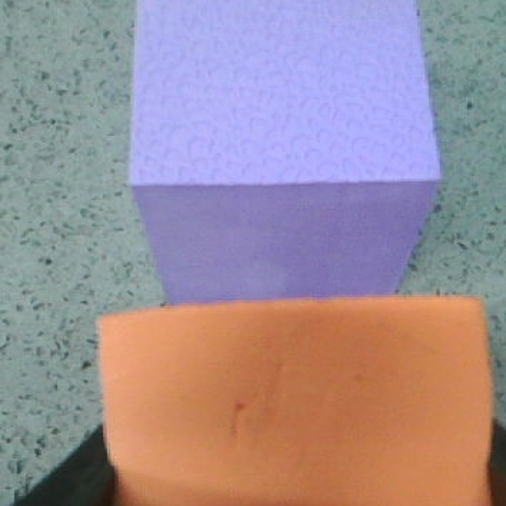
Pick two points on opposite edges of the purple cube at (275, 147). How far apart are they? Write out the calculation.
Real span ≈ 5.9 cm
Edges: (132, 147), (436, 147)
Span in the image = 436 − 132 = 304 px
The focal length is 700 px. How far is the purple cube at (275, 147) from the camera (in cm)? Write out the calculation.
Distance = focal length × real span / span in the image = 700 × 5.9 / 304 = 13.6 cm
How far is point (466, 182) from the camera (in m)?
0.206
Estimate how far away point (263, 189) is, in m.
0.135
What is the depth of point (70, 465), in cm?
9.8
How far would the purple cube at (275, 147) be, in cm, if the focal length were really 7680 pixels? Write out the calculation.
Distance = focal length × real span / span in the image = 7680 × 5.9 / 304 = 149.1 cm
